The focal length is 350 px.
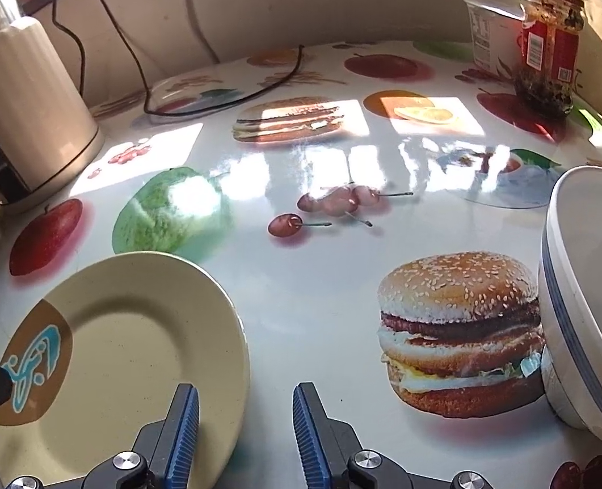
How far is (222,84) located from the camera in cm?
36.9

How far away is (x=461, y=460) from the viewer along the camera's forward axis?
0.10 metres

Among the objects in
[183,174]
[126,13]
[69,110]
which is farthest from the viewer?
[126,13]

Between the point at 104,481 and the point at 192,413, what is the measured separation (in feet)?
0.14

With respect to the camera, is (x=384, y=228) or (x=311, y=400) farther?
(x=384, y=228)

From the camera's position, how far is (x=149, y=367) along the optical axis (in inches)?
5.46

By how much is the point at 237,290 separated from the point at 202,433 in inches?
2.98

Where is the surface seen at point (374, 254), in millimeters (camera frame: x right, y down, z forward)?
(37, 5, 176)

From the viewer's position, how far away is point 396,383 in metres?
0.13

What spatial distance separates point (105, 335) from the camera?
152mm

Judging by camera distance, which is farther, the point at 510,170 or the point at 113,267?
the point at 510,170

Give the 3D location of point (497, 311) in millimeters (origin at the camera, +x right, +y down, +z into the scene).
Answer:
(95, 27, 146)

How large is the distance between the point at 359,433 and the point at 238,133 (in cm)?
23.9

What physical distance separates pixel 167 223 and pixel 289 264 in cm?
9.0

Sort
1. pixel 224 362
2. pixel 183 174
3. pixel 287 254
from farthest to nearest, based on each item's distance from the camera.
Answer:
pixel 183 174 > pixel 287 254 > pixel 224 362

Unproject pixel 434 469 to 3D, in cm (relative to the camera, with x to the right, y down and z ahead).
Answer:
(5.5, 8.0, 10.5)

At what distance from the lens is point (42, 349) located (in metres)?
0.14

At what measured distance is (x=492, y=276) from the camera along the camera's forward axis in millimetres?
159

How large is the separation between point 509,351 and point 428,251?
65mm

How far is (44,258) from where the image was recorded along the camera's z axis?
0.21 m

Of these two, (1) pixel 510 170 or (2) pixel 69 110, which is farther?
(2) pixel 69 110

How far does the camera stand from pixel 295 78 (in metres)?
0.35

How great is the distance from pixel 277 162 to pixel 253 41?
0.32 meters
